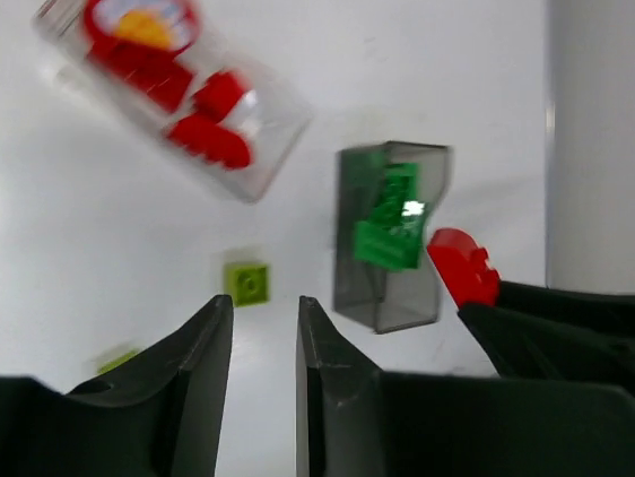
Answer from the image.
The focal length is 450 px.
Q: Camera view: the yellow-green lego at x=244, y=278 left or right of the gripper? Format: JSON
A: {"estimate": "left"}
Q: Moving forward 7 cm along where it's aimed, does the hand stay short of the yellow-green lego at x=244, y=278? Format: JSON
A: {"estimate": true}
